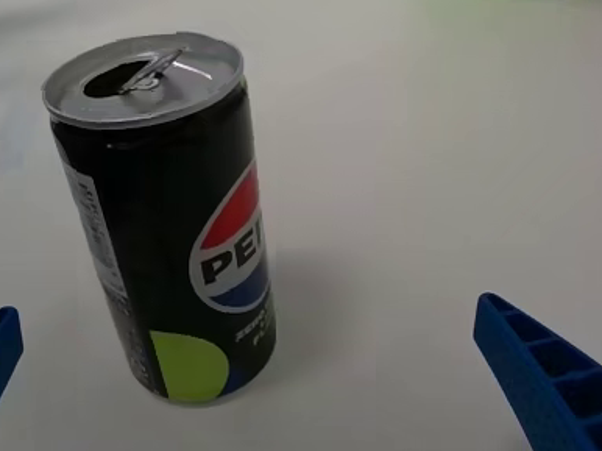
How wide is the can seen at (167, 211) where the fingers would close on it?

0.047 m.

